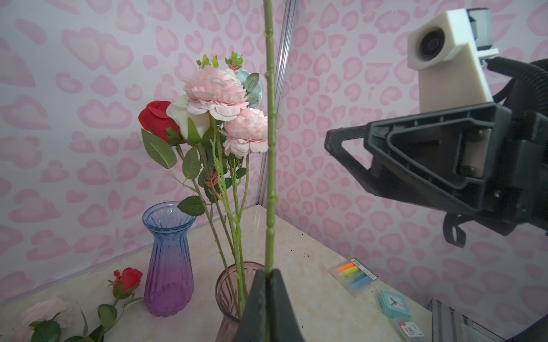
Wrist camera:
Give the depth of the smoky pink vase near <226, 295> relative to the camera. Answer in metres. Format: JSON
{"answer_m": 0.283}
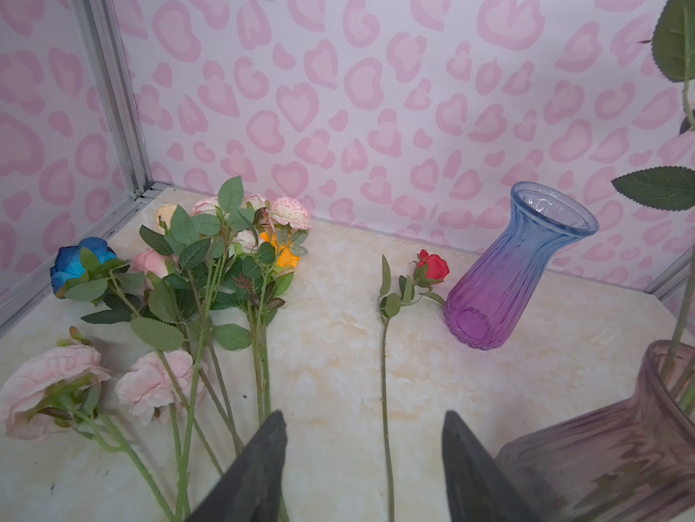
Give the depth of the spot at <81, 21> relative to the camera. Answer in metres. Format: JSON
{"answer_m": 0.439}
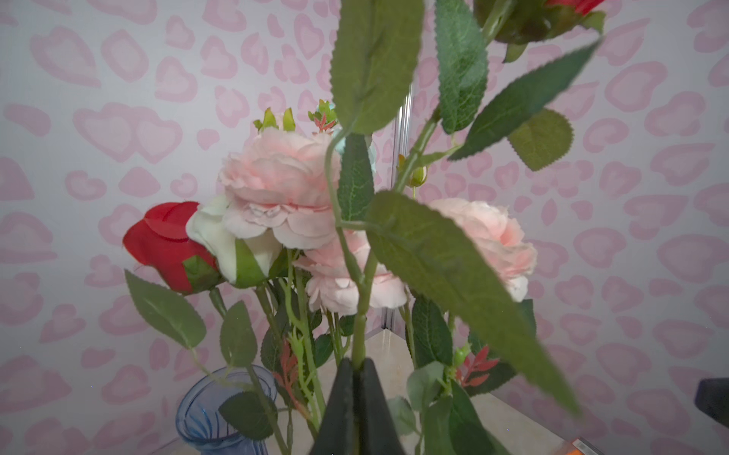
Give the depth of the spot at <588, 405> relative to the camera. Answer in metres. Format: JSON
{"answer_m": 0.515}
